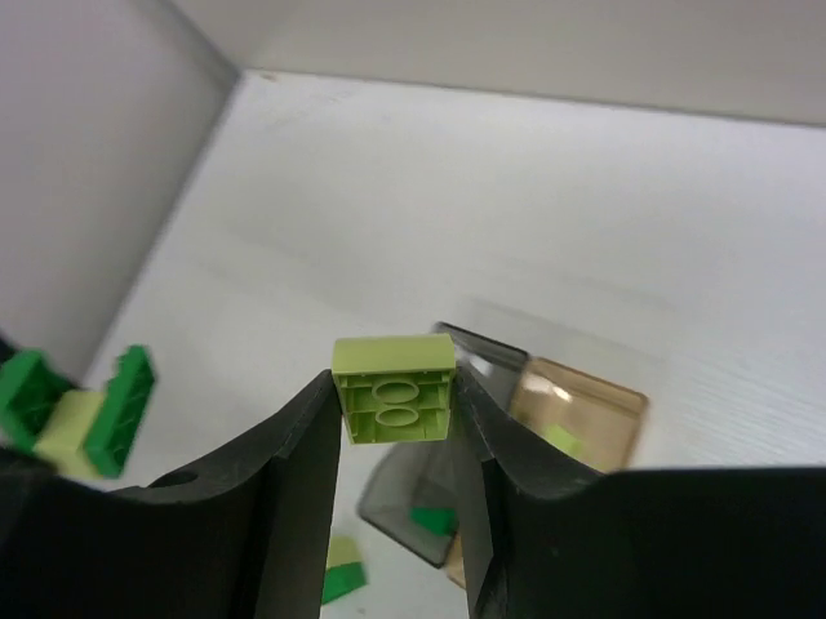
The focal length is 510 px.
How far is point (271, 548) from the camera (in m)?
0.075
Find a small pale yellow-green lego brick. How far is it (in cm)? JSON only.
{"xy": [58, 445], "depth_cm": 23.3}
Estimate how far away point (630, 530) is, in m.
0.033
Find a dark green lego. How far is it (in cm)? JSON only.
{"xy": [107, 444], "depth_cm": 23.9}
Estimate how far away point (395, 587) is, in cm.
41.5
